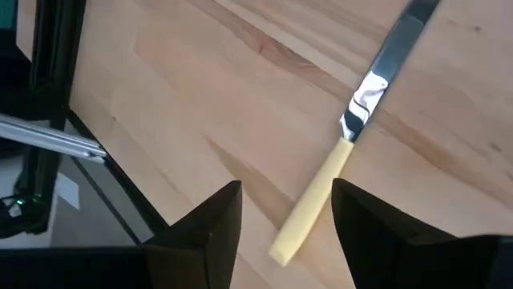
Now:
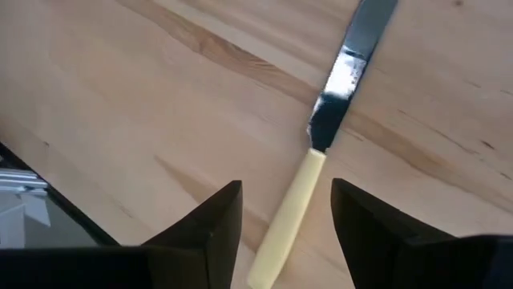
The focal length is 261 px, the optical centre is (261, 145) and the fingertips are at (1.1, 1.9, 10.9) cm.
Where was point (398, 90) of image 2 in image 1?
[421, 94]
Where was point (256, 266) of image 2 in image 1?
[279, 241]
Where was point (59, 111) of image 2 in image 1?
[132, 93]
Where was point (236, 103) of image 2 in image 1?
[283, 96]
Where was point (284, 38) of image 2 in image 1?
[330, 46]
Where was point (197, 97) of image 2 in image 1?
[250, 89]
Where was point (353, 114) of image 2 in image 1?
[380, 112]
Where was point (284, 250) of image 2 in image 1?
[303, 231]
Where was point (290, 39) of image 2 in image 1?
[335, 47]
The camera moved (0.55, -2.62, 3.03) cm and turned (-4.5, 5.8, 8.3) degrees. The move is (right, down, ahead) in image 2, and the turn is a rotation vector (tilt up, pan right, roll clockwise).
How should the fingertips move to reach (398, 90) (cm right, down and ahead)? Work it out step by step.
In image 1: (421, 94)
Lens distortion: small
Without the rotation = (421, 94) rotated by (4.5, -5.8, -8.3) degrees = (380, 56)
Parallax in y = 56 - 90 = -34 px
Pixels from centre = 56 - 145 = -89 px
Depth = (focal length * move down - pixels from centre * move ahead) / parallax = (261 * (-2.62) - (-89) * 3.03) / (-34) = (-683.82 - (-269.67)) / (-34) = -414.15 / (-34) = 12.2 cm
Right of the camera = (x - centre x) * depth / focal length = (398 - 261) * 12.2 / 261 = 6.4 cm
Down from the camera = (y - centre y) * depth / focal length = (90 - 145) * 12.2 / 261 = -2.6 cm
Offset = (right, down, depth) - fingertips = (6.4, -2.6, 12.2) - (1.1, 1.9, 10.9) = (5.3, -4.5, 1.3) cm
Would the fingertips close on that exact spot? no
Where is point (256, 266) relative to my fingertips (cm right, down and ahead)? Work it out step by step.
In image 1: (279, 241)
Lens distortion: small
Without the rotation = (279, 241) rotated by (4.5, -5.8, -8.3) degrees = (264, 216)
Parallax in y = 216 - 266 = -50 px
Pixels from centre = 216 - 145 = 71 px
Depth = (focal length * move down - pixels from centre * move ahead) / parallax = (261 * (-2.62) - 71 * 3.03) / (-50) = (-683.82 - 215.13) / (-50) = -898.95 / (-50) = 18.0 cm
Right of the camera = (x - centre x) * depth / focal length = (256 - 261) * 18.0 / 261 = -0.3 cm
Down from the camera = (y - centre y) * depth / focal length = (266 - 145) * 18.0 / 261 = 8.3 cm
Offset = (right, down, depth) - fingertips = (-0.3, 8.3, 18.0) - (1.1, 1.9, 10.9) = (-1.4, 6.4, 7.1) cm
Would the fingertips close on that exact spot? no
